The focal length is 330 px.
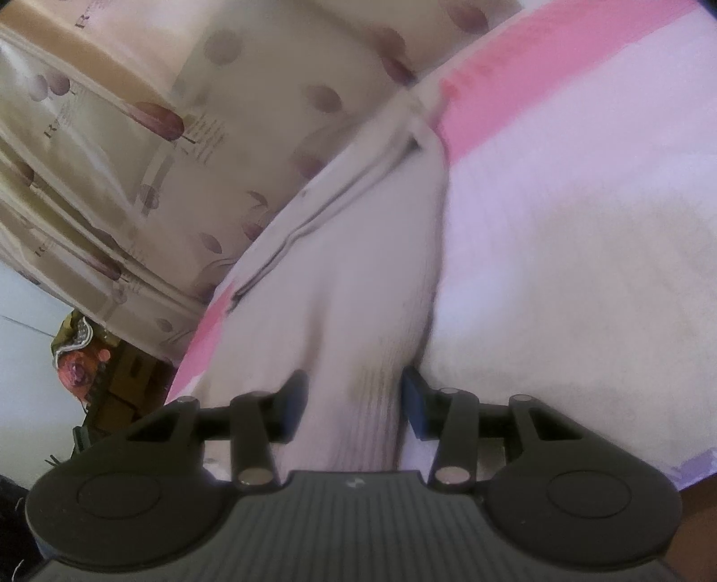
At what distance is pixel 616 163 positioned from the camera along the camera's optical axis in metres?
0.120

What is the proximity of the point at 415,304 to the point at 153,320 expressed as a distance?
1.313 m

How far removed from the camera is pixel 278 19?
0.438m

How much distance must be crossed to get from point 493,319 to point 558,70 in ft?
0.793

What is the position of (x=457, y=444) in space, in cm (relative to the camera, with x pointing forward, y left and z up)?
(6.7, -2.2, -3.2)

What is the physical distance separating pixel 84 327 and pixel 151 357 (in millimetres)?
337

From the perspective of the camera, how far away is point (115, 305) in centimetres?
110.3

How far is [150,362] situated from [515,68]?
1433 mm

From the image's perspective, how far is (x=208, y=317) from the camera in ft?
2.757

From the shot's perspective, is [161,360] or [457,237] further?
[161,360]

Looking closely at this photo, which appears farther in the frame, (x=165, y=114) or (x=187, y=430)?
(x=165, y=114)

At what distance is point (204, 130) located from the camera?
592 millimetres

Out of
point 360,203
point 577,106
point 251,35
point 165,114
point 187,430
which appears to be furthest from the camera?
point 165,114

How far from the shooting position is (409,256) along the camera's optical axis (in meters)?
0.219

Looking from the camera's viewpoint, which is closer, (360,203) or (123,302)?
(360,203)

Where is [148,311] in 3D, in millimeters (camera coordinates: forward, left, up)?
(1145, 822, -50)

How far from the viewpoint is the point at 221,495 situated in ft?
0.161

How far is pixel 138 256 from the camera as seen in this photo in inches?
32.58

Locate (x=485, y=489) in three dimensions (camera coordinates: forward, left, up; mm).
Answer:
(51, -23, -35)

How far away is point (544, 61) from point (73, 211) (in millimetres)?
1149

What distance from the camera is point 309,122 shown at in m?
0.610

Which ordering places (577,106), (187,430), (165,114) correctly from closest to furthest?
(187,430) < (577,106) < (165,114)

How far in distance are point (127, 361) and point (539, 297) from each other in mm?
1411
